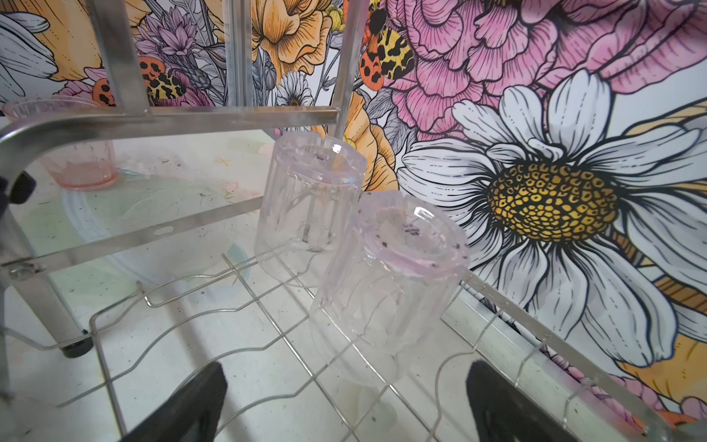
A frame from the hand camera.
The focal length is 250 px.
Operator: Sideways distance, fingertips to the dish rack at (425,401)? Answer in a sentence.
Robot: To line the gripper up with the dish rack, it needs to move 6.9 centimetres right.
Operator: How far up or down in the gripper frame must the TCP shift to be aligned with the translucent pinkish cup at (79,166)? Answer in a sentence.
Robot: The up/down offset of the translucent pinkish cup at (79,166) from the tool axis, in the tool frame, is 2.8 centimetres up.
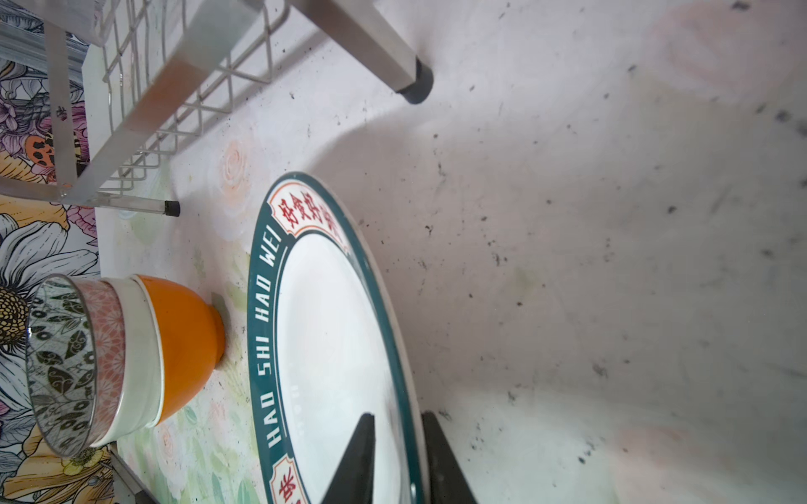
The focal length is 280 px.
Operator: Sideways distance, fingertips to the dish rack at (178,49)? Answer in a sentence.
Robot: To line the gripper up with the dish rack, it needs to move 6.7 centimetres left.
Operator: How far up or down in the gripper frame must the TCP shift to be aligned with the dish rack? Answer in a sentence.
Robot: The up/down offset of the dish rack from the tool axis, in the tool frame, is 10.5 centimetres up.
